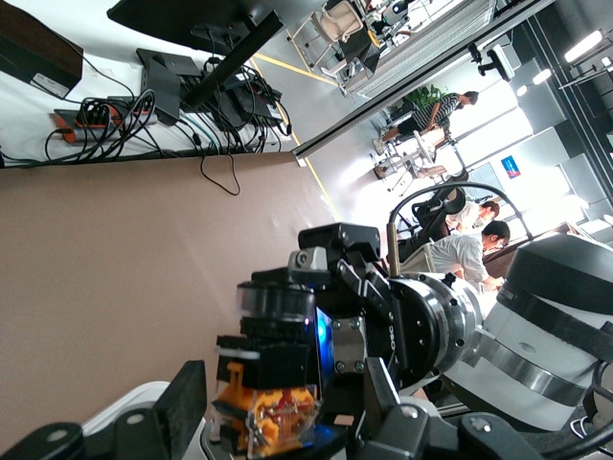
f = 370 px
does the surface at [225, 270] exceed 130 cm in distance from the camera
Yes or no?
no
